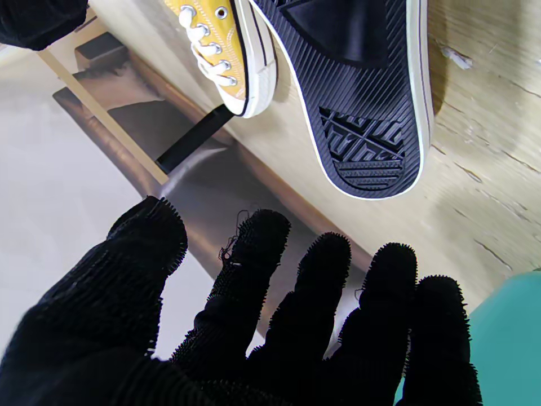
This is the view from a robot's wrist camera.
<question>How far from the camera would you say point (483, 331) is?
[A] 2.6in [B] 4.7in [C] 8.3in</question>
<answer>[C]</answer>
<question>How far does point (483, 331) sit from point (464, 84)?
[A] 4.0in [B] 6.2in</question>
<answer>[B]</answer>
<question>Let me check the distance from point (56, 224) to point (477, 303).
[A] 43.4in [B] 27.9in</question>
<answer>[B]</answer>
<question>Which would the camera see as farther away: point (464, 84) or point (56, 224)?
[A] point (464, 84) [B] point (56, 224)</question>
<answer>[B]</answer>
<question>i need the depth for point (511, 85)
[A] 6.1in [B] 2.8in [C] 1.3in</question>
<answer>[A]</answer>
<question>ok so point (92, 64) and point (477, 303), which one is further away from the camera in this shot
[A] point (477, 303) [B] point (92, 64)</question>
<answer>[B]</answer>
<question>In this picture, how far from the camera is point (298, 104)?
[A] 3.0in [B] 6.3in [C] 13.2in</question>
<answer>[C]</answer>
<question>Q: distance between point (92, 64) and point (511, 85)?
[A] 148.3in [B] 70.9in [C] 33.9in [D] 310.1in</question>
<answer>[C]</answer>
